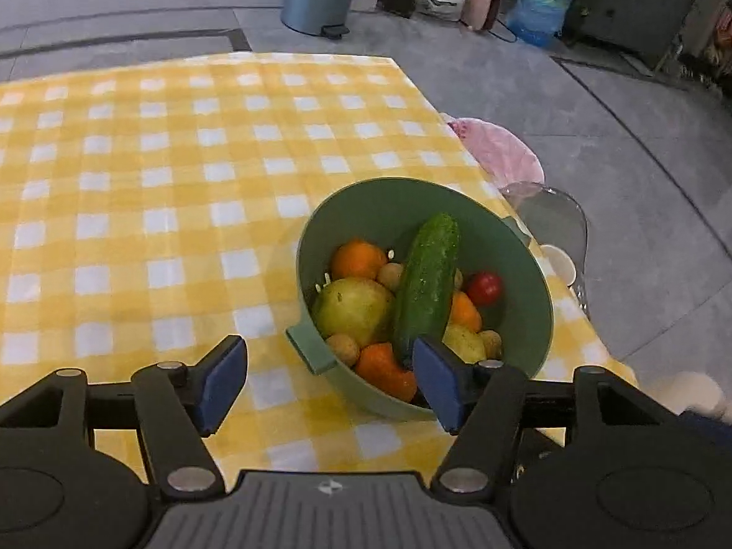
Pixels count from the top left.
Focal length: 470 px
- Which image direction, right or left, takes a centred tool toward the yellow checked cloth @ (111, 221)?
= left
- Suppose the image is mirrored so that its left and right trade places. Is the yellow checked cloth @ (111, 221) then on the left or right side?
= right
